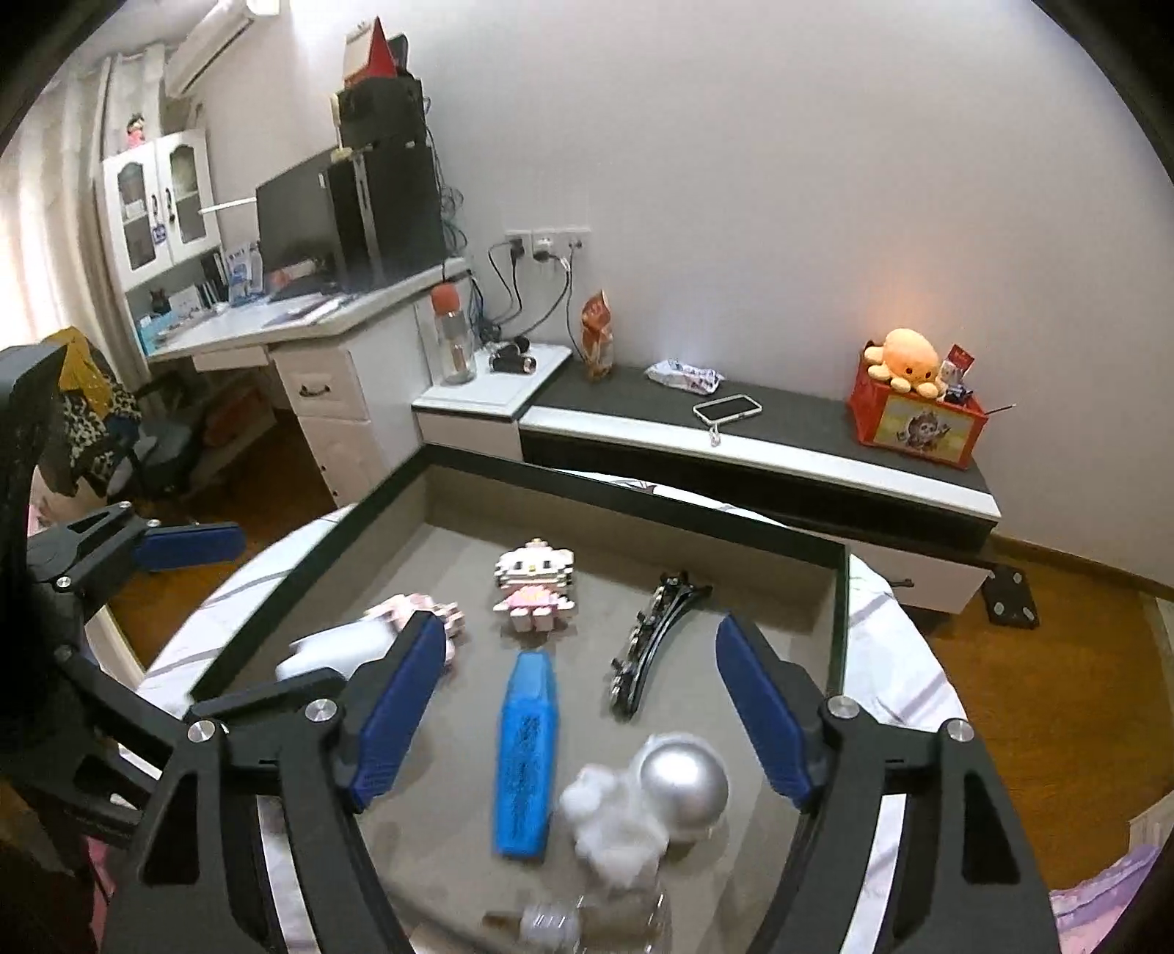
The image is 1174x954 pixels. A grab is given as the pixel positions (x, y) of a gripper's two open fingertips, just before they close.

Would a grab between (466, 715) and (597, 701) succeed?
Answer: Yes

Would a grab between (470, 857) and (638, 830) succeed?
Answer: No

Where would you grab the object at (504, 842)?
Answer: [[484, 758], [575, 745]]

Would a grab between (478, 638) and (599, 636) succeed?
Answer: No

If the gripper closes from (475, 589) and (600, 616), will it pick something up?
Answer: Yes

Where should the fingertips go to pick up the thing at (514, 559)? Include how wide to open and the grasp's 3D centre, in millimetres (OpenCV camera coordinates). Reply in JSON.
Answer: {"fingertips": [[481, 602], [591, 598]], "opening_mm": 65, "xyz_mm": [-25, 57, 259]}

